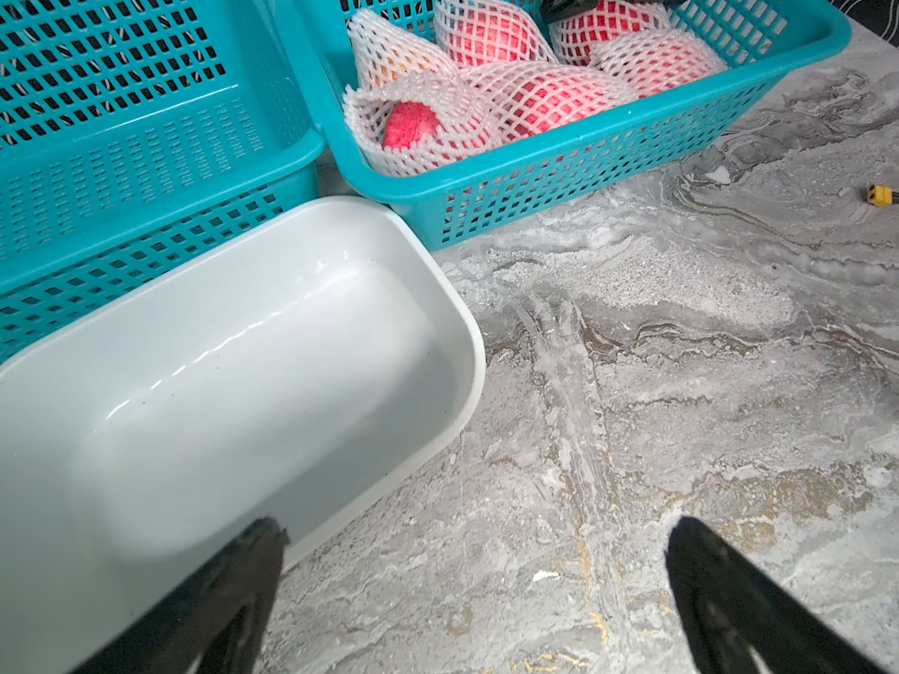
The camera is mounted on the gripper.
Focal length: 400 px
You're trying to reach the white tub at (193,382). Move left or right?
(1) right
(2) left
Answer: (2) left
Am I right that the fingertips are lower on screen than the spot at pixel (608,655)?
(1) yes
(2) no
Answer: (2) no
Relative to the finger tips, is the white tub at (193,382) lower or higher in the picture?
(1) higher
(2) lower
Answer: (1) higher
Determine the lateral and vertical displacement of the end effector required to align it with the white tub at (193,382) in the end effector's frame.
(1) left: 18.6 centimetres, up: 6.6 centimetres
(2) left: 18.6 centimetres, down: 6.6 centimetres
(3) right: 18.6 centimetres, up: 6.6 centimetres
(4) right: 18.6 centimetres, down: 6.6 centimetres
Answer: (2) left: 18.6 centimetres, down: 6.6 centimetres
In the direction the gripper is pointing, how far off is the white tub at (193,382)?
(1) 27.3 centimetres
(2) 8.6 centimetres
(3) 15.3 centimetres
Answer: (3) 15.3 centimetres
